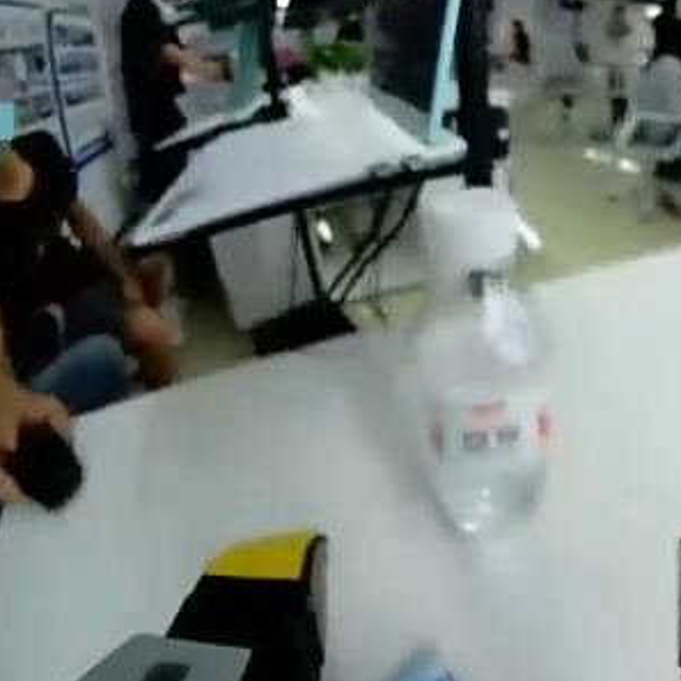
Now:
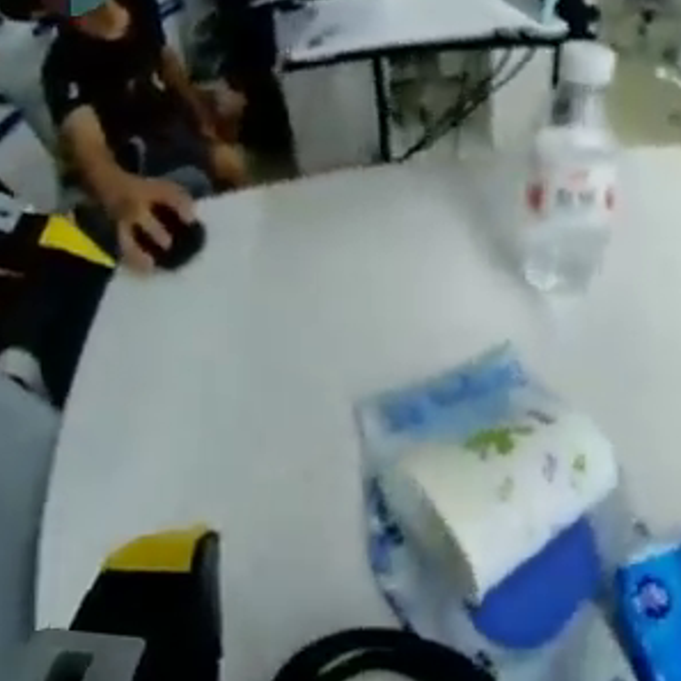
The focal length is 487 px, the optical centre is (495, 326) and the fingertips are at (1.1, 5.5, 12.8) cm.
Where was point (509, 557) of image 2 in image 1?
out of view
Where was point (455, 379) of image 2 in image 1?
out of view
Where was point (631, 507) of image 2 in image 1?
out of view
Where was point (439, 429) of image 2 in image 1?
out of view
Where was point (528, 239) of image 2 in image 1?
[444, 478]
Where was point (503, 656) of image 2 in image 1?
out of view
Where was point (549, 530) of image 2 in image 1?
out of view
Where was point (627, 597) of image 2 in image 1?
out of view
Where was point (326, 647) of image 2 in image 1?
out of view
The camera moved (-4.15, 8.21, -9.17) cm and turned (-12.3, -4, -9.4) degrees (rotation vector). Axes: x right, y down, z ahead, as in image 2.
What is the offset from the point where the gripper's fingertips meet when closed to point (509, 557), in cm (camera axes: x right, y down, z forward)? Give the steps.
Match in image 1: out of view, so can't triangulate
Depth by eye: about 16.5 cm
Right of the camera: about 0.5 cm
Down from the camera: about 8.5 cm
From the fingertips = (right, down, depth) - fingertips = (0.5, 8.5, 16.5) - (1.1, 5.5, 12.8) = (-0.6, 3.0, 3.7) cm
Between the fingers? no
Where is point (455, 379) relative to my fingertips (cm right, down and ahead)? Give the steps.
Match in image 1: out of view, so can't triangulate
Depth by eye: about 28.0 cm
Right of the camera = (x - centre x) * depth / focal length = (455 - 495) * 28.0 / 487 = -2.3 cm
Down from the camera = (y - centre y) * depth / focal length = (379 - 326) * 28.0 / 487 = 3.0 cm
From the fingertips = (right, down, depth) - fingertips = (-2.3, 3.0, 28.0) - (1.1, 5.5, 12.8) = (-3.4, -2.5, 15.2) cm
Between the fingers? no
